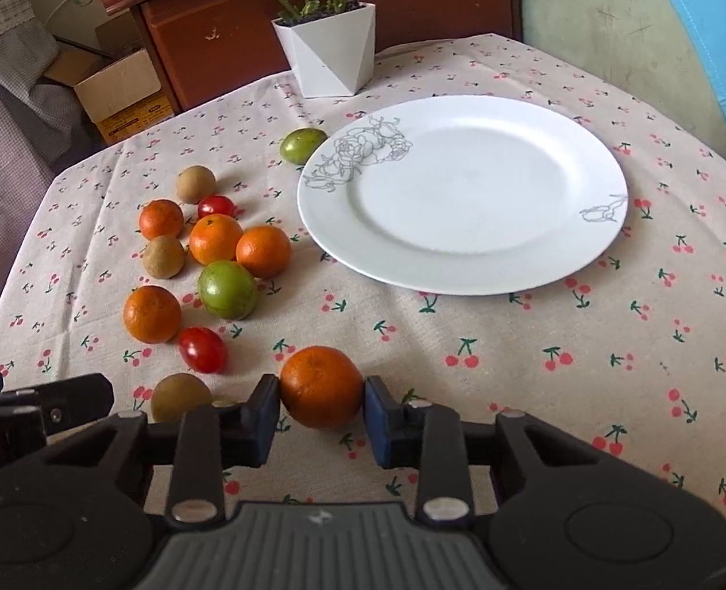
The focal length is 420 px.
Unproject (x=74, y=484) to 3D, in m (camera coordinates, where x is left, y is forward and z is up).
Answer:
(0.046, 0.052, -0.031)

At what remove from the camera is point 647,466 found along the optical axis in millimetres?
136

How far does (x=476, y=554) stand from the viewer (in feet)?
0.16

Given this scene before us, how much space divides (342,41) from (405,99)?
79 mm

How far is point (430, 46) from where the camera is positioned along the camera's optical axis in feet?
1.46

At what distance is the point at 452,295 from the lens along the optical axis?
203mm

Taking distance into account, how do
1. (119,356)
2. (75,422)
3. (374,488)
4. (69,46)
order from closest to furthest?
(75,422), (374,488), (119,356), (69,46)

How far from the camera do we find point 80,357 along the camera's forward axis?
0.689 feet

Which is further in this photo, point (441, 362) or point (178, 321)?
point (178, 321)

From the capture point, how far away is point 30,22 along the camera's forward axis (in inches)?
15.89

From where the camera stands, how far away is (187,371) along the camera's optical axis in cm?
19.8

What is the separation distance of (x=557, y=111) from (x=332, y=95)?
21.4 cm

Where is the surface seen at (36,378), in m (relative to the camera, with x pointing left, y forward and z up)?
(0.198, 0.203, -0.053)

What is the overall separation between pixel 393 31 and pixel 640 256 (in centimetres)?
38.5

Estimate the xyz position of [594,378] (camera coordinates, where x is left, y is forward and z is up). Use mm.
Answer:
(-102, 166, -36)

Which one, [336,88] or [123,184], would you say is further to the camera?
[336,88]

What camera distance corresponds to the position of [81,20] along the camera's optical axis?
569 mm

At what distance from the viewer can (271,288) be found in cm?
22.6

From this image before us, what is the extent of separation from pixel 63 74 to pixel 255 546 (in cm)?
69.8

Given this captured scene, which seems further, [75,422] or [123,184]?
[123,184]

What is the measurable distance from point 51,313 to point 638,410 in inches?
13.54

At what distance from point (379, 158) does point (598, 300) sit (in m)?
0.17

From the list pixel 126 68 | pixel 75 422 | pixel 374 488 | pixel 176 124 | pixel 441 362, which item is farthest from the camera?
pixel 126 68
